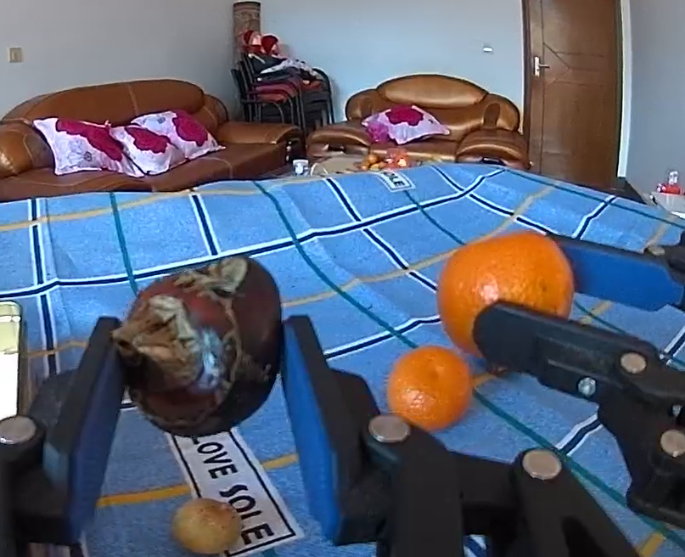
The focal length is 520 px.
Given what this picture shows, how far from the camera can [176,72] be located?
3.63m

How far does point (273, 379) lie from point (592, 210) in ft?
1.59

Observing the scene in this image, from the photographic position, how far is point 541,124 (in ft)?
13.15

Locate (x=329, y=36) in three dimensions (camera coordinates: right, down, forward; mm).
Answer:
(-36, -2073, 4166)

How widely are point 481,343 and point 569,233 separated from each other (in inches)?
15.95

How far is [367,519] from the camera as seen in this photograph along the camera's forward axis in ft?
0.24

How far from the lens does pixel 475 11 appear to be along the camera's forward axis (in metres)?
3.77

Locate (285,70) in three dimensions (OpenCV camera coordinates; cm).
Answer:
(-41.0, -164.5, 389.5)

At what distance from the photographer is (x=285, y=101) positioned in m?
3.91

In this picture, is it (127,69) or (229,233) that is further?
(127,69)

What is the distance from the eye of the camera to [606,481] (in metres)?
0.23

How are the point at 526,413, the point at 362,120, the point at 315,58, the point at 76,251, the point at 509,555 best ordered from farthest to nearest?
the point at 315,58 → the point at 362,120 → the point at 76,251 → the point at 526,413 → the point at 509,555

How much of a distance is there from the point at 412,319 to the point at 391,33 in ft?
13.72

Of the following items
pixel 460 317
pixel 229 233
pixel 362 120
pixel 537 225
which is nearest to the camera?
pixel 460 317

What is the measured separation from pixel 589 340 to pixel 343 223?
15.93 inches

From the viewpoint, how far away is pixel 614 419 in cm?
11.4

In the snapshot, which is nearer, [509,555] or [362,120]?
[509,555]

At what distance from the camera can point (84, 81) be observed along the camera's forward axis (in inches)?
110.48

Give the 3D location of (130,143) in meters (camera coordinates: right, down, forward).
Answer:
(-1.083, -0.689, 2.447)

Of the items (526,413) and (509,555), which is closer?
(509,555)

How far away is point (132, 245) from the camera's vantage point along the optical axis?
16.79 inches

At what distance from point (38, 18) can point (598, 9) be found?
4.18 meters

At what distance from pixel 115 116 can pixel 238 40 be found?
2043mm
